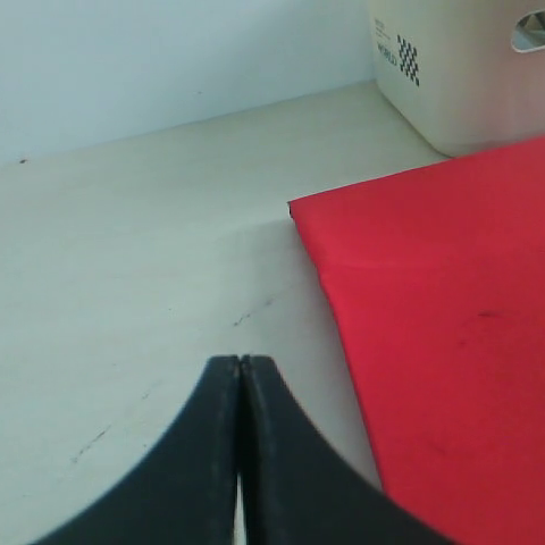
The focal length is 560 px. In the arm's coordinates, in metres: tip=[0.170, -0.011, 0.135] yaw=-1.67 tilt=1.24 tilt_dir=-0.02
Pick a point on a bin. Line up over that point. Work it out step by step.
Bin: pixel (479, 81)
Where the gripper would land: below the image
Offset right in the image ≈ 0.158 m
Offset up in the image ≈ 0.336 m
Image right, in the arm's axes = (cos(yaw), sin(yaw)) = (cos(-1.67), sin(-1.67)) = (-0.099, -0.995)
Image up, in the arm's axes = (-sin(yaw), cos(yaw)) = (0.995, -0.099)
Move = offset right * image right + offset up * image up = 0.158 * (-0.099, -0.995) + 0.336 * (0.995, -0.099) = (0.319, -0.190) m
Target = tip + move = (0.170, -0.011) + (0.319, -0.190) = (0.489, -0.201) m
Length of the move = sqrt(0.319^2 + (-0.190)^2) = 0.371 m
Lined up already (within 0.02 m)? 0.371 >= 0.02, so no
